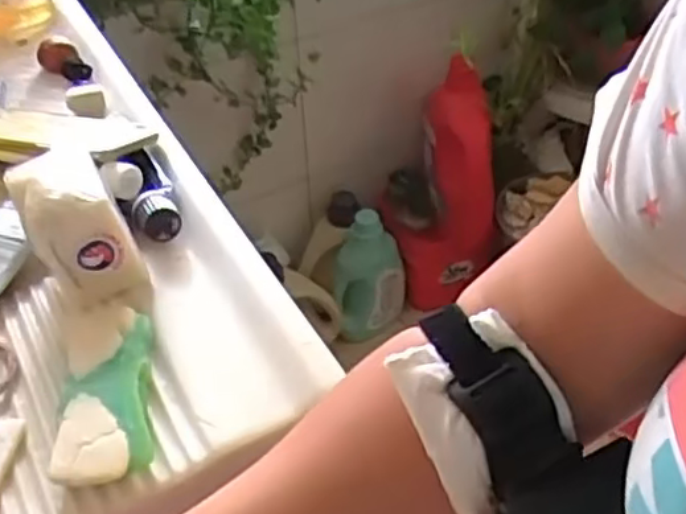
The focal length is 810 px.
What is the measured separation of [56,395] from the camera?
1.512ft

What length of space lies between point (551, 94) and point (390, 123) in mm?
436

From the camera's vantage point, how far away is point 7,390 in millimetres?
475

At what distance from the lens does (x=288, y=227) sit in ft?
5.696

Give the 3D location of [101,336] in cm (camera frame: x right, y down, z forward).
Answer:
(-14.3, 4.7, 48.0)

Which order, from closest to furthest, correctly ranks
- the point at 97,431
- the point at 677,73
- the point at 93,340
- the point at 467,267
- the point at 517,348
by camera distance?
the point at 677,73 < the point at 517,348 < the point at 97,431 < the point at 93,340 < the point at 467,267

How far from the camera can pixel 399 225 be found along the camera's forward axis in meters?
1.650

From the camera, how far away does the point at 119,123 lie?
62.5 cm

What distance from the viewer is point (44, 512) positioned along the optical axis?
1.373 feet

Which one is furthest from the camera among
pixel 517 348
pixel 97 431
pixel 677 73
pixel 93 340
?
pixel 93 340

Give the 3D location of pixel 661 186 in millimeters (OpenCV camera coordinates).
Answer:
(102, -22, 255)

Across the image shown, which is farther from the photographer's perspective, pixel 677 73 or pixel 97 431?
pixel 97 431

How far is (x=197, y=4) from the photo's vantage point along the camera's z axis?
3.998 feet

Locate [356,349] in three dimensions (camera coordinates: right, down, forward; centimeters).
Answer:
(2.9, 20.2, 175.3)

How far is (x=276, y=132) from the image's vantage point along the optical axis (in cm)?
151.7

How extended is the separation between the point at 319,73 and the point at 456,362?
124.4 centimetres

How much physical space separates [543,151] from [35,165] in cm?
149.7

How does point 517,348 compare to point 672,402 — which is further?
point 517,348

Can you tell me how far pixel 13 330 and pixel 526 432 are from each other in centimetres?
33.5

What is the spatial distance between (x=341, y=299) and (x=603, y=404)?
138.4cm

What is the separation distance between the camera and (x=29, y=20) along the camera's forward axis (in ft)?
2.545

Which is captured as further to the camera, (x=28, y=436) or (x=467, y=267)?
(x=467, y=267)

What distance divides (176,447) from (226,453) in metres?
0.028
